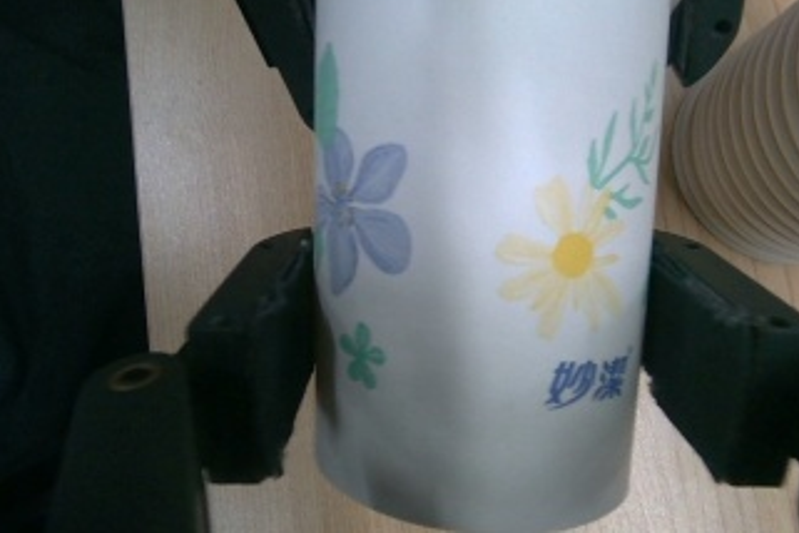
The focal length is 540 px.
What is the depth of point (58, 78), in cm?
21.0
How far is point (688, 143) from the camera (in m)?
0.168
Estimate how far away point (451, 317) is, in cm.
6.2
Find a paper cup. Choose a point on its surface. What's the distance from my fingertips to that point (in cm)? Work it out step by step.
Where the fingertips would meet: pixel (467, 265), depth ≈ 11.2 cm
Paper cup: pixel (494, 33), depth ≈ 5.6 cm
Forward = object depth - fingertip depth = 5.6 - 11.2 = -5.6 cm
Right of the fingertips ≈ -0.2 cm
Down from the fingertips ≈ -2.7 cm
Total distance = √(forward² + right² + down²) = √((-5.6)² + (-0.2)² + (-2.7)²) = 6.2 cm
